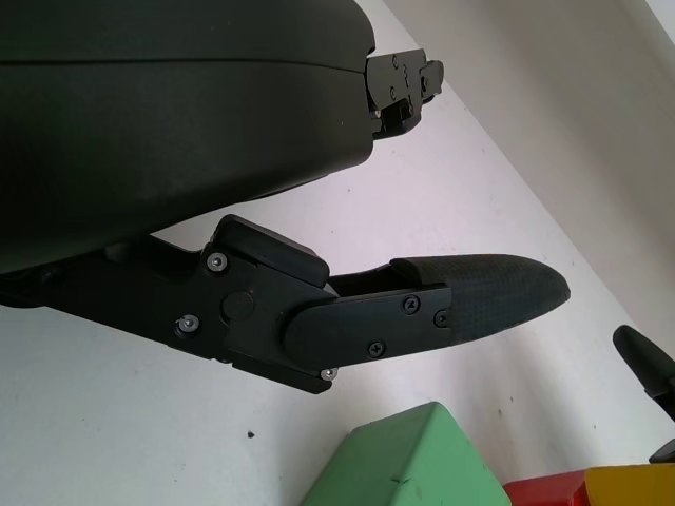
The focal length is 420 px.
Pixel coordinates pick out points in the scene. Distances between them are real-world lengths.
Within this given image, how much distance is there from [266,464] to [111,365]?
0.193 ft

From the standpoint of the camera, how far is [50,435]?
0.104m

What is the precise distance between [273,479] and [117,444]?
51mm

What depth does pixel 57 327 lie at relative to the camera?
0.377 ft

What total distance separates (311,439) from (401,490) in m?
0.048

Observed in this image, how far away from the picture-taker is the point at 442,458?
12.7 centimetres

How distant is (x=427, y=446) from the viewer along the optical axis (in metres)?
0.125

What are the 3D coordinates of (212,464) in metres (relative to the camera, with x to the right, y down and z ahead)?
(-0.038, 0.066, 0.125)

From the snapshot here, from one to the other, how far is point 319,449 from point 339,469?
1.3 centimetres

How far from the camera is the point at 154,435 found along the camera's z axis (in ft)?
0.390

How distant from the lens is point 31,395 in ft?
0.344

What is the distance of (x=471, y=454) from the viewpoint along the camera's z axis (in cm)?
13.7

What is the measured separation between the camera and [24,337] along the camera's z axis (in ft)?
0.358

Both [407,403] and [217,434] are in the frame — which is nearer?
[217,434]

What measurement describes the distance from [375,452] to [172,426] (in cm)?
6.4

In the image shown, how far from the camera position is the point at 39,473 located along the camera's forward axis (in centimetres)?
10.0

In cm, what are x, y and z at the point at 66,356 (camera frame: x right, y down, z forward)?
(-7.5, 3.0, 11.3)

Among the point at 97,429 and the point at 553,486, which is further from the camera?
the point at 553,486

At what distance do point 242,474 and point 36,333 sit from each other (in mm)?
73

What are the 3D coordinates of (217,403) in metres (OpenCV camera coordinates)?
(-0.039, 0.051, 0.135)

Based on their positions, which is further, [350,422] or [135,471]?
[350,422]
